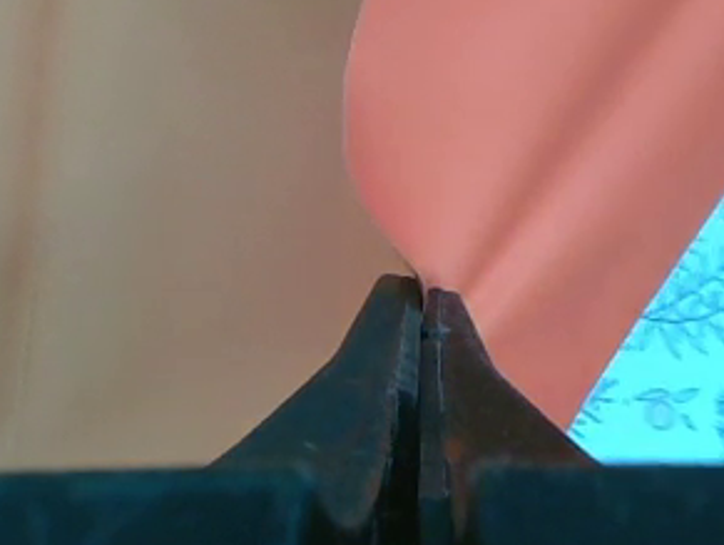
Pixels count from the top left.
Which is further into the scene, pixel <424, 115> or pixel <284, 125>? pixel <284, 125>
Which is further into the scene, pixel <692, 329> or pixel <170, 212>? pixel <692, 329>
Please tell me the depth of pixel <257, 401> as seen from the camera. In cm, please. around 21.3 centimetres
